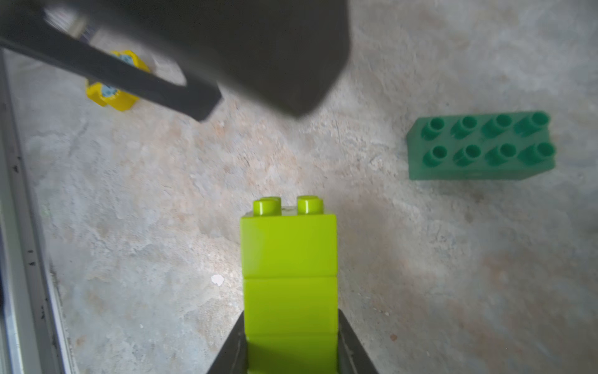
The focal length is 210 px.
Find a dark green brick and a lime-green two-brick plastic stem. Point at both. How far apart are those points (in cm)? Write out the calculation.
Dark green brick: pixel (497, 146), depth ≈ 11.4 cm
Lime-green two-brick plastic stem: pixel (287, 235), depth ≈ 7.1 cm
Offset in the image plane ≈ 12.0 cm
Depth offset = 11.4 - 7.1 = 4.3 cm
Total distance = √(offset in the image plane² + depth offset²) = √(12.0² + 4.3²) = 12.7 cm
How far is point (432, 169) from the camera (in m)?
0.123
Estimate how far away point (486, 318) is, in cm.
11.8
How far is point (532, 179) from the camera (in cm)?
12.8
